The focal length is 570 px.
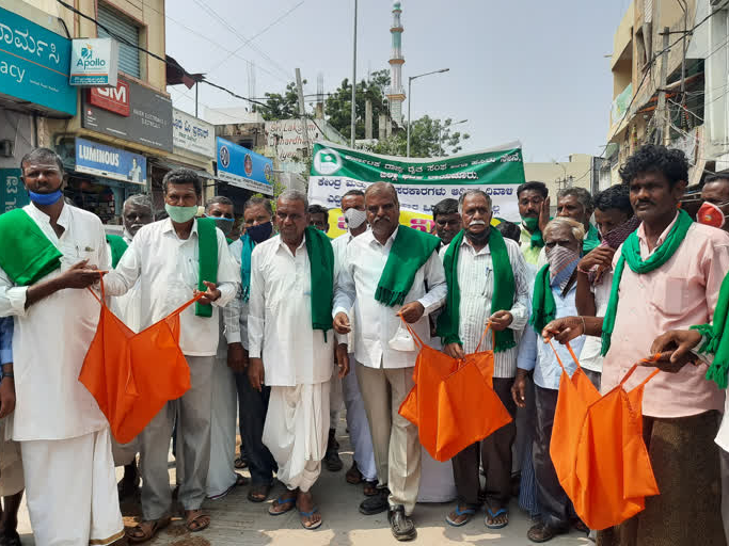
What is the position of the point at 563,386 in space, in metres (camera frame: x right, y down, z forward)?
(0.96, 0.55, 2.79)

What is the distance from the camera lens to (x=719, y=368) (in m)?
2.18

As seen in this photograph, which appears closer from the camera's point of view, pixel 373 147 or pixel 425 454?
pixel 425 454

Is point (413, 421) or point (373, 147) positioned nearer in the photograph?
point (413, 421)

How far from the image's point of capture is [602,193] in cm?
363

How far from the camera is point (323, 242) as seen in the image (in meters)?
3.90

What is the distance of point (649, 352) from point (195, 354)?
2594mm

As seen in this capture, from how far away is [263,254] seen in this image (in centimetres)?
389

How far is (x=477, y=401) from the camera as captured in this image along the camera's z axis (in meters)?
3.45

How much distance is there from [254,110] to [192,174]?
25.6 meters

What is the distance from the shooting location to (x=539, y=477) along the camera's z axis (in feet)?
11.8

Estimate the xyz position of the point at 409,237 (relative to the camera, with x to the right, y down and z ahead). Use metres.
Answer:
(0.29, -0.24, 3.75)

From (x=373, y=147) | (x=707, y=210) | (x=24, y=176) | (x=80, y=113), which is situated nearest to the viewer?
(x=24, y=176)

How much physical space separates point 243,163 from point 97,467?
16.6m

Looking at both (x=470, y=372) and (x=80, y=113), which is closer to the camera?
(x=470, y=372)

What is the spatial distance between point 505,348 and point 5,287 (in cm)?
288

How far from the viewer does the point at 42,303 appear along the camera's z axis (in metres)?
2.92

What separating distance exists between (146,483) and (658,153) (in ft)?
11.2

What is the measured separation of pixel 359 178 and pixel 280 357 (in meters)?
3.85

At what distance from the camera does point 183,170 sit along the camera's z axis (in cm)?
381

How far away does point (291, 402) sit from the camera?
12.5ft

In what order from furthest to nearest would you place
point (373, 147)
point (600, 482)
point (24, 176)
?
point (373, 147), point (24, 176), point (600, 482)

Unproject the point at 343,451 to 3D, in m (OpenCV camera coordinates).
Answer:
(-0.20, 1.67, 5.31)
